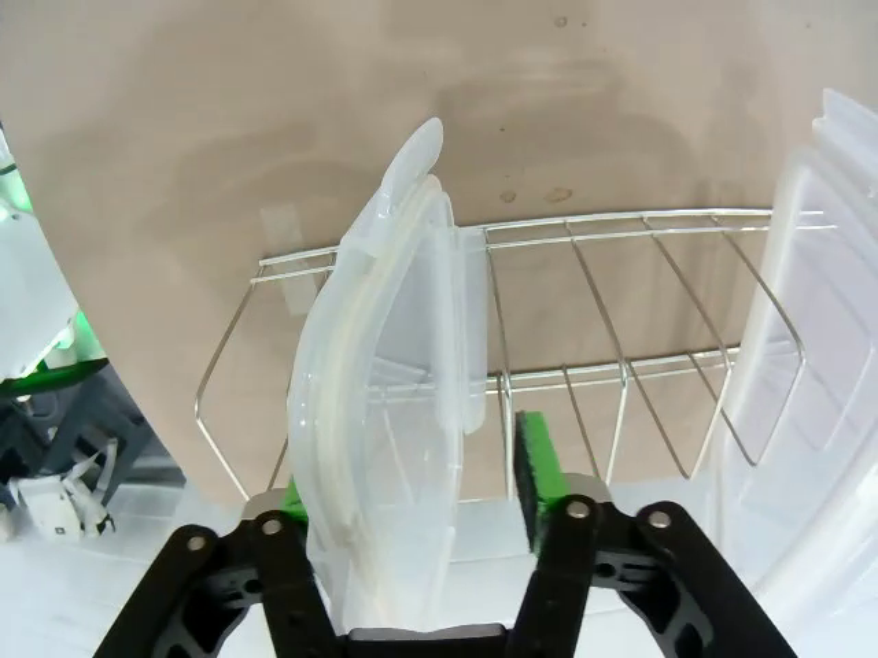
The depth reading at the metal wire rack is 26.9 centimeters.
